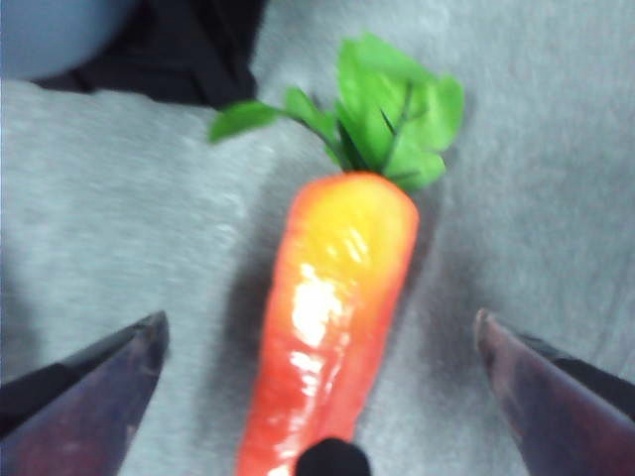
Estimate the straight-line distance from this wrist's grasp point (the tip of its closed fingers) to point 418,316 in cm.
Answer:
3.6

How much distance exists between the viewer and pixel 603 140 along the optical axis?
15.8cm

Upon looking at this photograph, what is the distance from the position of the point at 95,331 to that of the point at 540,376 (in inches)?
5.75

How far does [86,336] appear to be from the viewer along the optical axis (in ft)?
0.54

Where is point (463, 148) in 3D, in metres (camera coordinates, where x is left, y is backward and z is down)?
(-0.051, -0.164, -0.032)

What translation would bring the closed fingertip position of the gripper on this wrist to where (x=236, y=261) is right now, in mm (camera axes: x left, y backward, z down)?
(32, -30, -17)

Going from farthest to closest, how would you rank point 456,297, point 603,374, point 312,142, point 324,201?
point 312,142 → point 456,297 → point 324,201 → point 603,374

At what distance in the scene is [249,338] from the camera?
0.16m

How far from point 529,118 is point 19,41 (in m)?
0.16

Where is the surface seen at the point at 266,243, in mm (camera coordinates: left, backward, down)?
(22, -164, 3)

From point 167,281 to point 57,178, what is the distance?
0.217ft

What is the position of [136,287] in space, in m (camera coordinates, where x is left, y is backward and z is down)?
(0.070, -0.166, 0.019)

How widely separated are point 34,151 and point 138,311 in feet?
0.28

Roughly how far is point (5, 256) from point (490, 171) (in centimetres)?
18.8

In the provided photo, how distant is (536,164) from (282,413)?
120 mm

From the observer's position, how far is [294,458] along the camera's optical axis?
0.12m

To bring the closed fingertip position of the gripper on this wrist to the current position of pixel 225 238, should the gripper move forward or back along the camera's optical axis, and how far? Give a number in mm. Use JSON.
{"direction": "forward", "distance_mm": 33}

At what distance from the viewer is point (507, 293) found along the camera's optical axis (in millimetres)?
150

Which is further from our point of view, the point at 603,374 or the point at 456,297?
the point at 456,297

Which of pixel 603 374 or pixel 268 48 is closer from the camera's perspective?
pixel 603 374

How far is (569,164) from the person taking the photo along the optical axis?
158 millimetres

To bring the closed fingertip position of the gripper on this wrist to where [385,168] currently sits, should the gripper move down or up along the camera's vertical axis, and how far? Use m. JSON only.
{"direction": "up", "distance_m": 0.048}

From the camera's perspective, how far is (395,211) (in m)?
0.12

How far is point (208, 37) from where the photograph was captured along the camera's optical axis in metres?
0.14

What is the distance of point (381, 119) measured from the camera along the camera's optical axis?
14.2cm

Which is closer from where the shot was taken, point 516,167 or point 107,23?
point 107,23

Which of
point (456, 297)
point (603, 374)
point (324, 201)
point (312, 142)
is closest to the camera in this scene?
point (603, 374)
